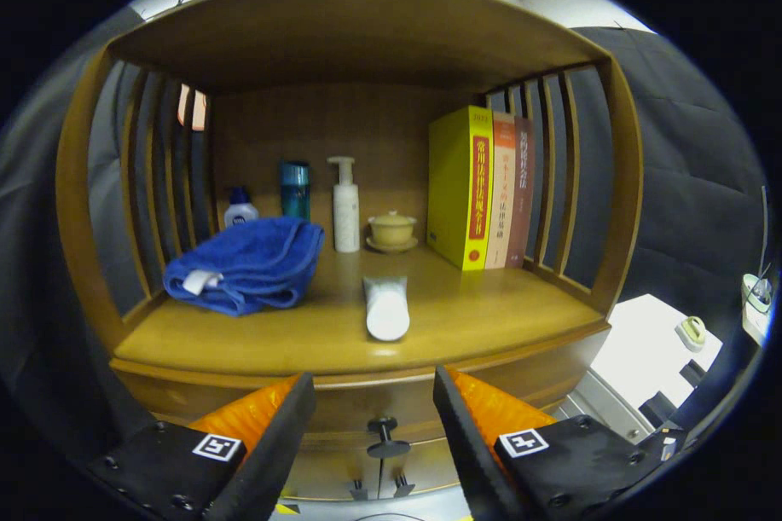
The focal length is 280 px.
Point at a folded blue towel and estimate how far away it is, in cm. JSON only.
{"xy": [246, 264], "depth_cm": 27.9}
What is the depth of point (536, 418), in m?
0.08
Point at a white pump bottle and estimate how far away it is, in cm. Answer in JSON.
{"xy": [345, 205], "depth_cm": 46.7}
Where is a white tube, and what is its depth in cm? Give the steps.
Location: (386, 307)
Opposite edges: (366, 310), (407, 307)
Size in the image = √((407 − 366)² + (310 − 307)²) = 41 px
Real size ≈ 3.9 cm
Depth = focal length × real size / size in the image = 280 × 3.9 / 41 = 26.6 cm
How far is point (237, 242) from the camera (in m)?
0.31
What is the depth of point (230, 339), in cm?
23.0
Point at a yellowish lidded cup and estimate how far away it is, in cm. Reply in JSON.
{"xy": [391, 228], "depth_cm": 45.9}
